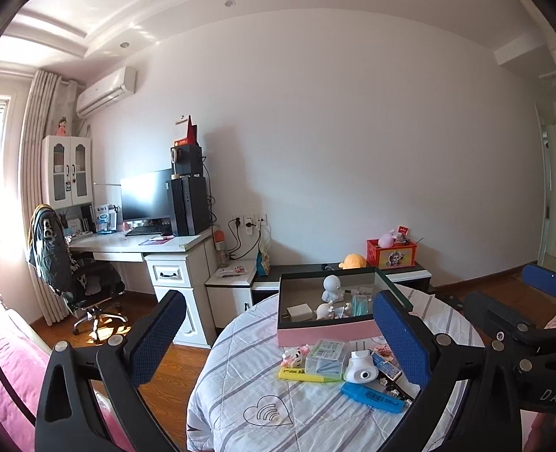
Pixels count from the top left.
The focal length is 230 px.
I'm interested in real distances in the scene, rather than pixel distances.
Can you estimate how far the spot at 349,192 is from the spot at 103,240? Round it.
2.0m.
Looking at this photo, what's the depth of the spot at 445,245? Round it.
1.5m.
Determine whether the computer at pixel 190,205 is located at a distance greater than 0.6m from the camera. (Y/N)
Y.
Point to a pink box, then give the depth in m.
327,330, 0.4m
